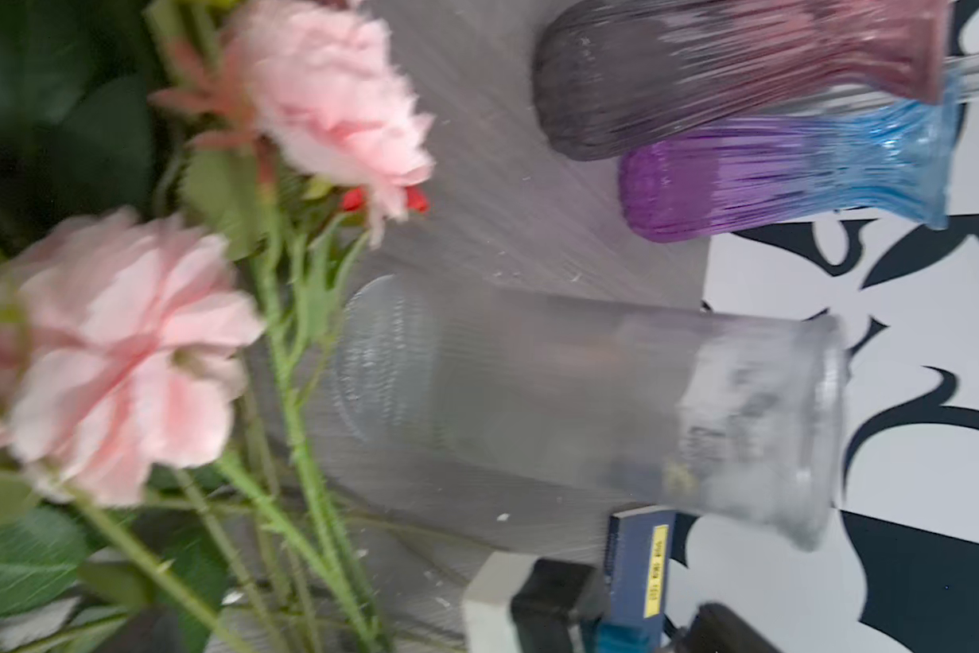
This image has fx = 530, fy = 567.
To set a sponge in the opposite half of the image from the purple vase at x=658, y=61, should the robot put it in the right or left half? left
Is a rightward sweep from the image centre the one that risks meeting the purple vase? yes
